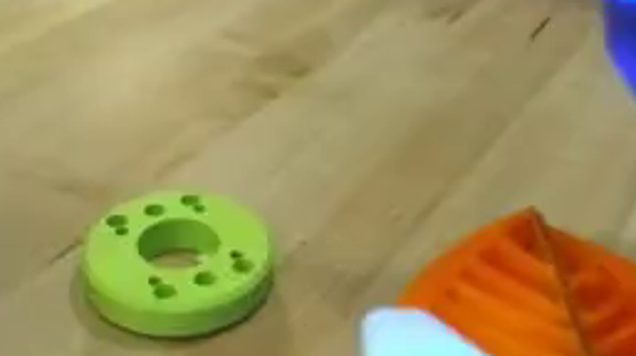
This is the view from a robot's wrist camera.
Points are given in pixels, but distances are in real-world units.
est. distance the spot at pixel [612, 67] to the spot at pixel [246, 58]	0.257 m
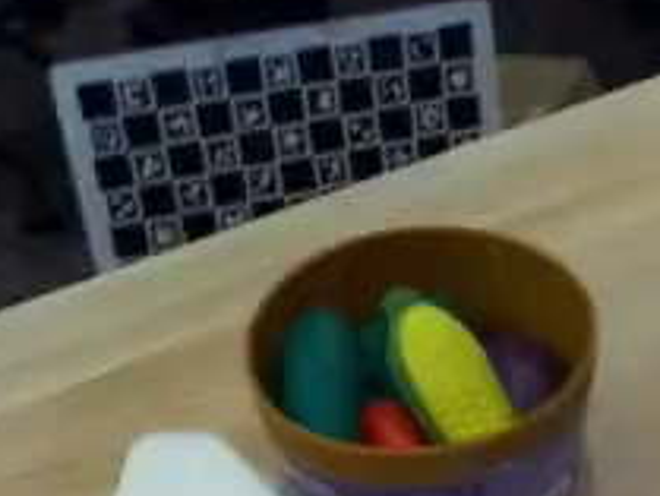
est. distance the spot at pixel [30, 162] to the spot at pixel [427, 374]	2.324 m
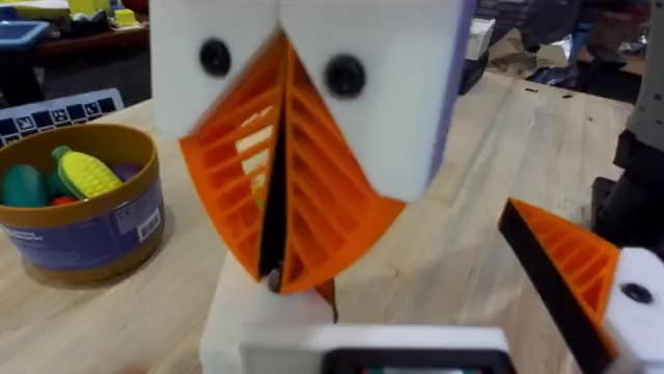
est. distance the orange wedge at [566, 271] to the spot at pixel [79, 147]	0.429 m
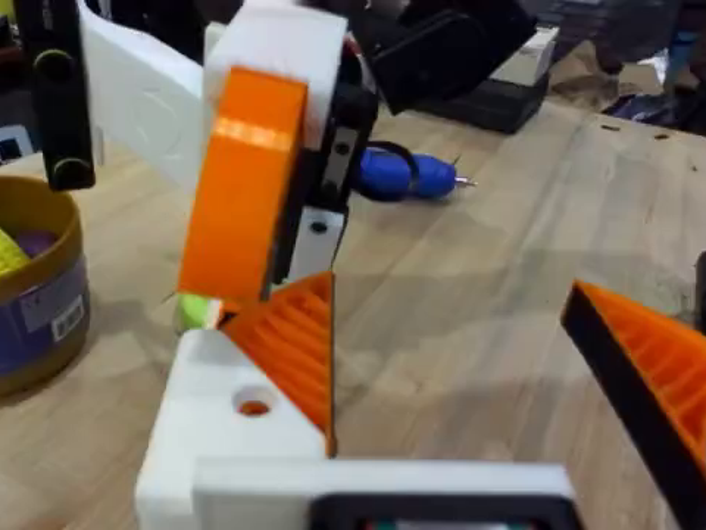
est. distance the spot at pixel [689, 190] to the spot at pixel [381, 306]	0.475 m
